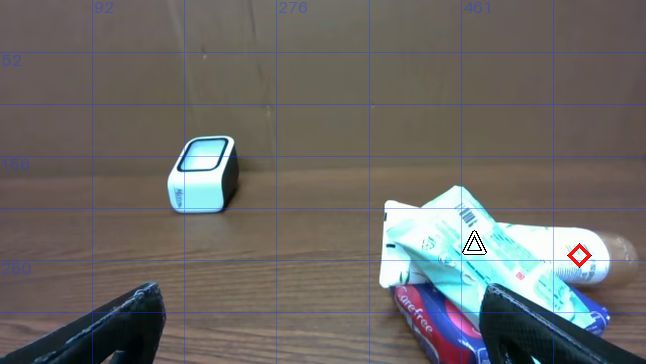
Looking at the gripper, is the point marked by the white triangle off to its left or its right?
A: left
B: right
B
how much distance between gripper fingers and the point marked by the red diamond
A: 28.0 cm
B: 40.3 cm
A
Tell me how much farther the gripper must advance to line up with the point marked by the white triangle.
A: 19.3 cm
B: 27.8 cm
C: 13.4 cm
C
